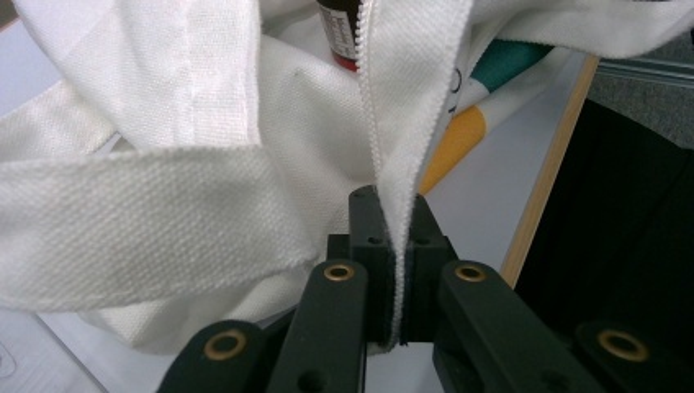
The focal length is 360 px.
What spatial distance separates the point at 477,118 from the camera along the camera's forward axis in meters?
0.15

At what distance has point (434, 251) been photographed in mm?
77

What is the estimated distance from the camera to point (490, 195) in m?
0.15

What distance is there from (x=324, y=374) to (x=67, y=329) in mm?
150

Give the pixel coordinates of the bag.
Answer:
(203,203)

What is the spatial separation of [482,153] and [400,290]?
0.336 ft

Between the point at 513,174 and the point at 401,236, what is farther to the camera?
the point at 513,174

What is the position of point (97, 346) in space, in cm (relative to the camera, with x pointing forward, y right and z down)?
(13.7, -9.7, 5.8)

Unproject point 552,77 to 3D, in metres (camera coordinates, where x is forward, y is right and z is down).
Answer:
(0.166, 0.096, -0.056)

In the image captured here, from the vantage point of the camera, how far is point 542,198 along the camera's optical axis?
143mm

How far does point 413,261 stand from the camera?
0.258ft

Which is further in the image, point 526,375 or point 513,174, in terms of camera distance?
point 513,174

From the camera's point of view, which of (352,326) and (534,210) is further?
(534,210)

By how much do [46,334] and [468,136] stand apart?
0.20 m

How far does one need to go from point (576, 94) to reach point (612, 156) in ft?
0.32

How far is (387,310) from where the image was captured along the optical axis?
82 mm

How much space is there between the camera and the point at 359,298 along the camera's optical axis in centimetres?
6.5

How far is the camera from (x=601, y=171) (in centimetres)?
22.9
